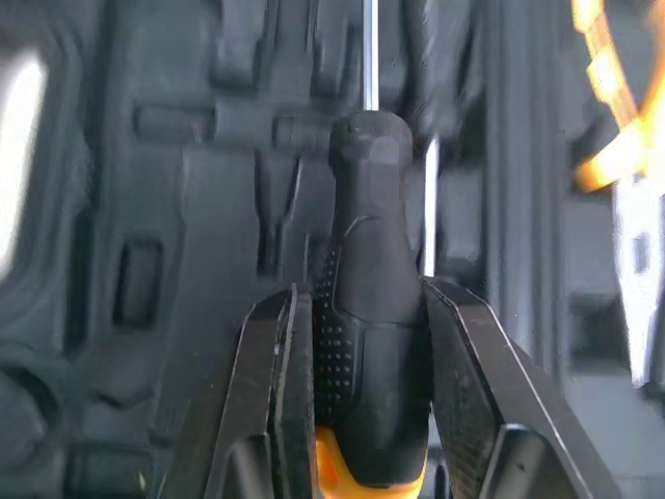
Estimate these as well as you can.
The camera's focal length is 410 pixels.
viewer distance to the screwdriver @ (370, 342) (cm) = 8.0
spatial distance the screwdriver @ (370, 342) to the spot at (477, 230) (cm) = 7.3
camera range to the spot at (550, 386) (cm) = 6.3
the spot at (425, 320)-the spot at (289, 49) closer to camera = spot at (425, 320)
straight-line distance the spot at (179, 234) to the spot at (550, 386) (cm) = 11.5
